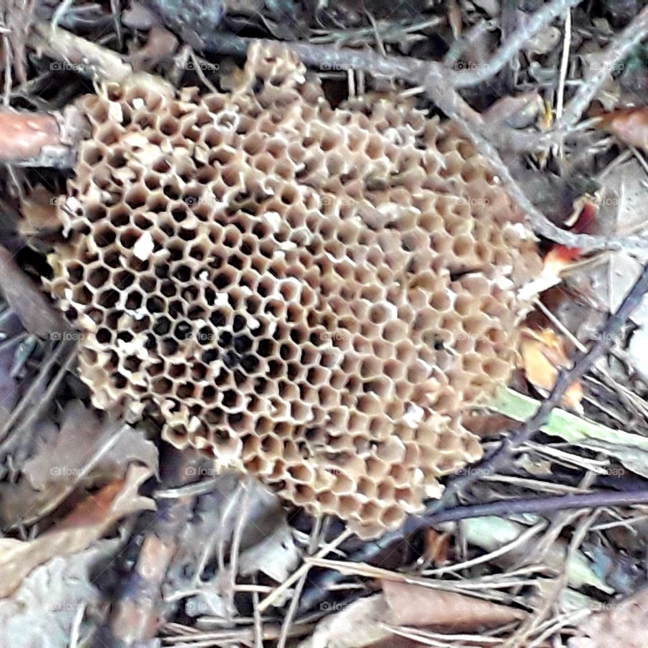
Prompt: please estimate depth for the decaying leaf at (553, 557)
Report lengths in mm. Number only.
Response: 273

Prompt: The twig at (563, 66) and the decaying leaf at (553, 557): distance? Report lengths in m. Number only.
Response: 0.116

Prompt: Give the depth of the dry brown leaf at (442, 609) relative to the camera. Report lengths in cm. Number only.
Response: 26.3

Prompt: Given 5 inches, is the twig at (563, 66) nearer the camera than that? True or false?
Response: false

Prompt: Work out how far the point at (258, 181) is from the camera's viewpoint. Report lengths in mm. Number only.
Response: 242

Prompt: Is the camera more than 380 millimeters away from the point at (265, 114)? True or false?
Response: false

